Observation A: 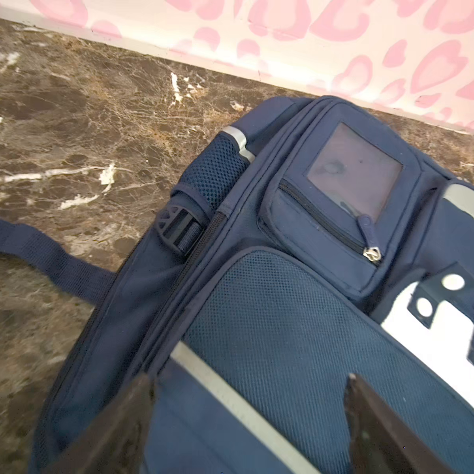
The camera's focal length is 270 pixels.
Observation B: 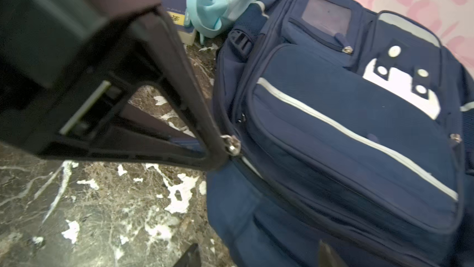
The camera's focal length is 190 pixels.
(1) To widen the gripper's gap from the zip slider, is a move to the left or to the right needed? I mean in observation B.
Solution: Left.
